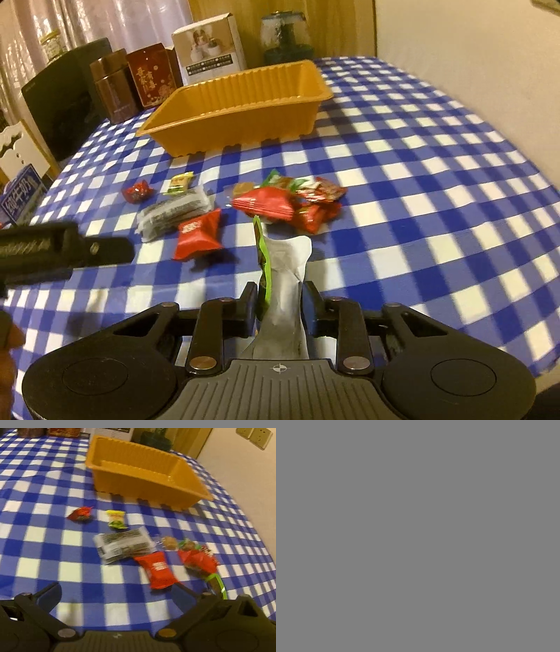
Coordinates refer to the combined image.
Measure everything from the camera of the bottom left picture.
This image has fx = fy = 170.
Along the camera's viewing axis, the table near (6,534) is 0.192 metres out.
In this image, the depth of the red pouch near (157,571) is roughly 0.221 metres.
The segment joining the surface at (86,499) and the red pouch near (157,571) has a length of 0.186 metres.
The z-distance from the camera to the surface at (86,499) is 0.303 metres.
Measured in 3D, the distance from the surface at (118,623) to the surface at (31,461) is 0.399 metres.
